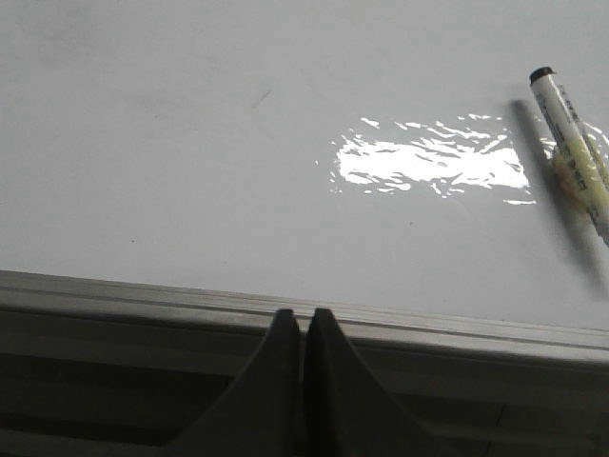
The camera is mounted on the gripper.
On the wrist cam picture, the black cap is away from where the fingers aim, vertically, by 4.9 cm up.
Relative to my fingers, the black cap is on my right.
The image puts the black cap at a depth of 28.6 cm.
